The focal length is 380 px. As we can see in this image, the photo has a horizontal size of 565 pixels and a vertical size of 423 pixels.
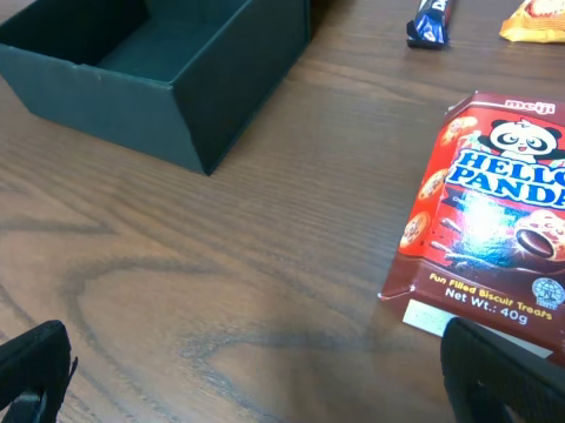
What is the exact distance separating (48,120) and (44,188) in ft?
0.285

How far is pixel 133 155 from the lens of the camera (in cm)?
29.3

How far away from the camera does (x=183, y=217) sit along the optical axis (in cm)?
25.4

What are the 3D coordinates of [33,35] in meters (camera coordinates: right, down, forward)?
(-0.213, -0.151, 0.306)

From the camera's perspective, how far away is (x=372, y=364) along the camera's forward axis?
0.625 ft

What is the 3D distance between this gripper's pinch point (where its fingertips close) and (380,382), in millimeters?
116

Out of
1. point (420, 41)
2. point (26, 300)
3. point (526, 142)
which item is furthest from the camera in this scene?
point (420, 41)

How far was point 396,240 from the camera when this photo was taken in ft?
0.751

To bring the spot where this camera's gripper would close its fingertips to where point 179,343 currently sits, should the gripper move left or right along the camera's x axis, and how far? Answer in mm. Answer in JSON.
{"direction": "left", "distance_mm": 48}

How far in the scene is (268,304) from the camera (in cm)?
21.3

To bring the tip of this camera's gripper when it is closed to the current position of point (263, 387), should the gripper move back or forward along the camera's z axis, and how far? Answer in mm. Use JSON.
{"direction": "forward", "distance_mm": 94}

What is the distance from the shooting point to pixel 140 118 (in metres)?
0.251

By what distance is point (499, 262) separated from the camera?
171 millimetres

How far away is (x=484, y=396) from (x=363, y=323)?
0.399ft

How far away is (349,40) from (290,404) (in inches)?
12.00

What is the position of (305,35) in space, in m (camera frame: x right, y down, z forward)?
(0.020, -0.159, 0.345)

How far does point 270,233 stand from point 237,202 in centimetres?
3.4

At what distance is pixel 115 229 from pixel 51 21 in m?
0.210

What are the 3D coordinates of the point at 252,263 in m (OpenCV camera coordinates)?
(-0.018, 0.031, 0.229)

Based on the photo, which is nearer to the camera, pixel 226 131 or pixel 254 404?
pixel 254 404

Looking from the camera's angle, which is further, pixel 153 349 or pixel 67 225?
pixel 67 225

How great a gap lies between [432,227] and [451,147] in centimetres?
5.8

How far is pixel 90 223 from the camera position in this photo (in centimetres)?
25.8

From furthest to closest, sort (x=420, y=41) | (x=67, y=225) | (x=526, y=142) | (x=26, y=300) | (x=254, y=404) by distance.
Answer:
(x=420, y=41) → (x=67, y=225) → (x=26, y=300) → (x=526, y=142) → (x=254, y=404)

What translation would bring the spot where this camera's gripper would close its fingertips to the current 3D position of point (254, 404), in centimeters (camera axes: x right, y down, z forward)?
(-0.5, 5.9, 9.0)

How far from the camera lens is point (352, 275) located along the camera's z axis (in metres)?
0.219

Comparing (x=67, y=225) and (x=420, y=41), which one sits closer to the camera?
(x=67, y=225)
